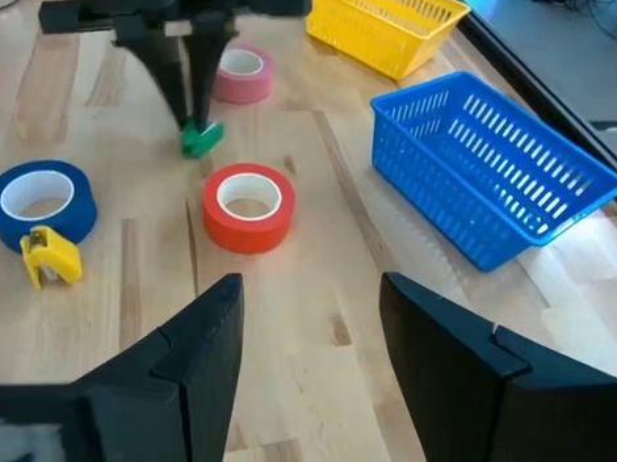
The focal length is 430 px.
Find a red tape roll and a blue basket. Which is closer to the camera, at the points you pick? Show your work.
Red tape roll: pixel (247, 234), depth ≈ 26.7 cm
Blue basket: pixel (503, 184), depth ≈ 35.4 cm
Comparison: 26.7 < 35.4
Answer: red tape roll
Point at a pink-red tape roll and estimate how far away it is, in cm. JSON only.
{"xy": [244, 74], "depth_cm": 37.4}
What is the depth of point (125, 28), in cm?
28.0
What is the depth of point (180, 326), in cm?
7.7
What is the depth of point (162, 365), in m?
0.063
